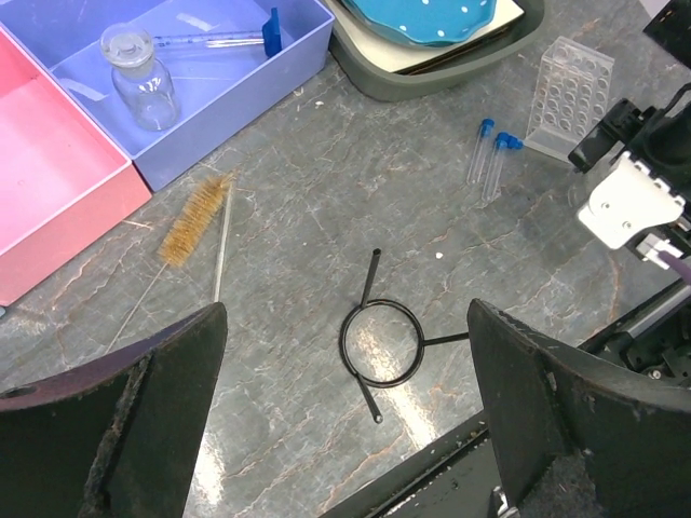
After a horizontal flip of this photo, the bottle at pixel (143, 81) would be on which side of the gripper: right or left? right
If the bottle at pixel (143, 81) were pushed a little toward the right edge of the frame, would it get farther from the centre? no
